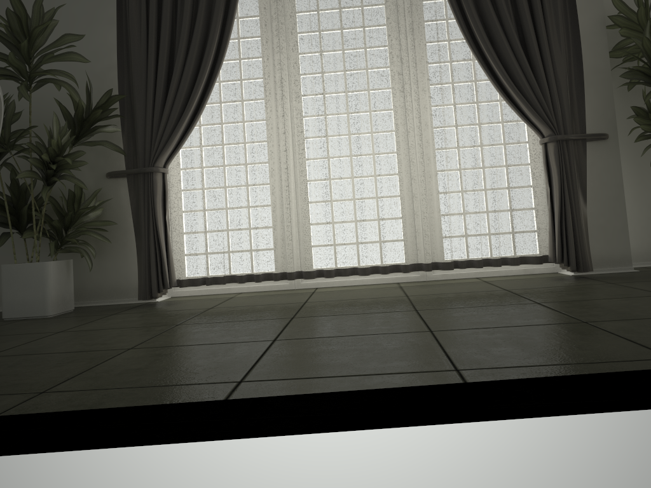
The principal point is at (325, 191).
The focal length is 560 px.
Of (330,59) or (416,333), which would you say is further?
(330,59)

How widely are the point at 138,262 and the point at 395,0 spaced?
2647mm

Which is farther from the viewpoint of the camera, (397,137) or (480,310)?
(397,137)

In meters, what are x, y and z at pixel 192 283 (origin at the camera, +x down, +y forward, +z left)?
(0.66, 4.05, 0.96)

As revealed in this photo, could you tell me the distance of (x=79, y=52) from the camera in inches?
169

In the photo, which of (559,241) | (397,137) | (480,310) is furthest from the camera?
(397,137)

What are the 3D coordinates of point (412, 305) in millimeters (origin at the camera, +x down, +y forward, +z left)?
(601, 2931, -457)

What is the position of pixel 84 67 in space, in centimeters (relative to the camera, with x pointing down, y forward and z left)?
(-95, 428, 184)

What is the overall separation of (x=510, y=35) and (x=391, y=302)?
6.56 ft

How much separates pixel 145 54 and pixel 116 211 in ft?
3.84

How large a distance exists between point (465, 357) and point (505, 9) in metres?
2.84

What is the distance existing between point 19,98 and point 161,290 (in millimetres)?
1627

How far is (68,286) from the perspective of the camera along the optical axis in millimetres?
3809

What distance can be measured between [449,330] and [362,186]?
190cm

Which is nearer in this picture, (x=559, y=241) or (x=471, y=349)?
(x=471, y=349)

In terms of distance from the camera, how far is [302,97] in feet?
14.6

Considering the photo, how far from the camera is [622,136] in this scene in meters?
4.27

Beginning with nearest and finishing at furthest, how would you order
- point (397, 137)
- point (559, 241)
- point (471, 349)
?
point (471, 349) → point (559, 241) → point (397, 137)

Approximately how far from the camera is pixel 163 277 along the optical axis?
152 inches

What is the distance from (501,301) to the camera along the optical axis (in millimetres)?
2869

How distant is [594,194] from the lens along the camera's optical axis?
3.96 meters

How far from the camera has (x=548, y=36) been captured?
382cm

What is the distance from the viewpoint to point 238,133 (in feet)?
13.3
